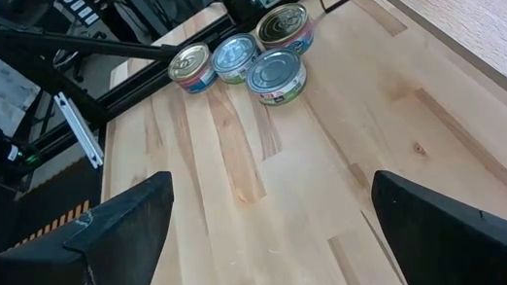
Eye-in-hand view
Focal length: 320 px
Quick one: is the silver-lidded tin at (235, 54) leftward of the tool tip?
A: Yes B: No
A
